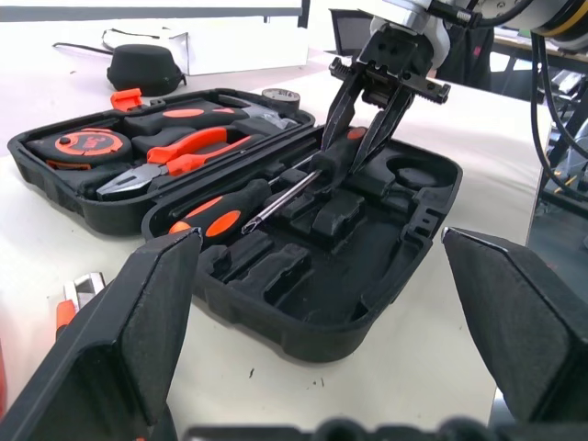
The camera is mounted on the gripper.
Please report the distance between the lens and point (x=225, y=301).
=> 6.7 inches
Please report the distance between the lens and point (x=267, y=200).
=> 9.7 inches
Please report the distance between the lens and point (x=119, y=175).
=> 9.8 inches
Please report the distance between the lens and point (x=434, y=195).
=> 10.4 inches
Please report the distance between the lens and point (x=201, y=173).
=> 9.7 inches
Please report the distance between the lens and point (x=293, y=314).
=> 7.1 inches
